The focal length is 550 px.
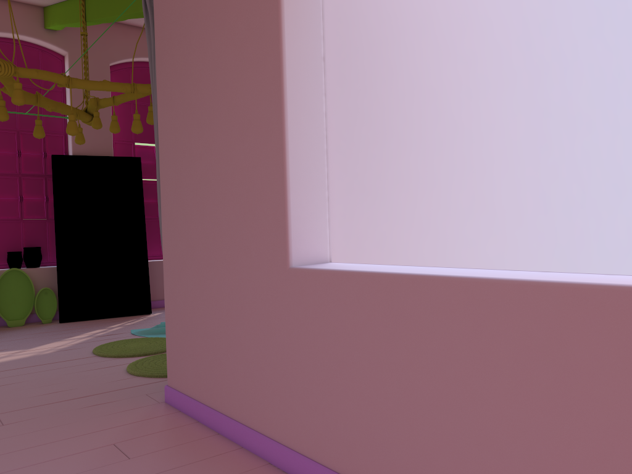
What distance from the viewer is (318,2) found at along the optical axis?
2512 mm

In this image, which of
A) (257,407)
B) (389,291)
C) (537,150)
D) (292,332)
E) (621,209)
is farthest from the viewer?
(621,209)

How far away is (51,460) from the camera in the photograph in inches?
105

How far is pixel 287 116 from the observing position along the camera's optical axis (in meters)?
2.41

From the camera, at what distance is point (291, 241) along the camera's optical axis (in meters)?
2.42

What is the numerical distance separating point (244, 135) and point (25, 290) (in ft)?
18.3

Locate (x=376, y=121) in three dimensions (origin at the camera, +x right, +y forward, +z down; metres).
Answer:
(0.32, 2.84, -0.63)

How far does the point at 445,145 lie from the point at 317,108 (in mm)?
1007

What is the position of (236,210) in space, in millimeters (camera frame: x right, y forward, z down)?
(-403, 2757, -167)

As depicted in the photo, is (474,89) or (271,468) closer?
(271,468)

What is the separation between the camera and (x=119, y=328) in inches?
256

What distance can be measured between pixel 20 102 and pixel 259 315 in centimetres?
296

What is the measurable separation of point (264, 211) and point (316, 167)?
1.04 feet

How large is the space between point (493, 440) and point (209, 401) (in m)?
1.87

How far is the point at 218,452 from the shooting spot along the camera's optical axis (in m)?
2.71

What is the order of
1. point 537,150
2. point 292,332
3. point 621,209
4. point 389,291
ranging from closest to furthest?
point 389,291, point 292,332, point 537,150, point 621,209

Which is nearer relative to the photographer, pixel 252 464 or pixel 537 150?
pixel 252 464

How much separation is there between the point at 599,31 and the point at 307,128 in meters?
3.19

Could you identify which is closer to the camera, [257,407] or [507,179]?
[257,407]

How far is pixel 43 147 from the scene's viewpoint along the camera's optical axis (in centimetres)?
739

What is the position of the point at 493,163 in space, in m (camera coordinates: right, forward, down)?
(1.13, 3.47, -0.51)

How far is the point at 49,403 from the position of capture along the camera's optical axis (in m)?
3.60

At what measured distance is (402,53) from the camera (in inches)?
117
